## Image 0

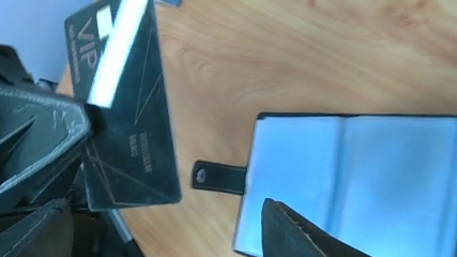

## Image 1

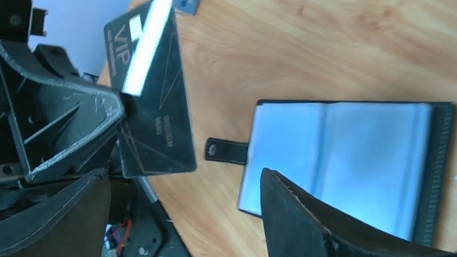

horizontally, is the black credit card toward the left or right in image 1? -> left
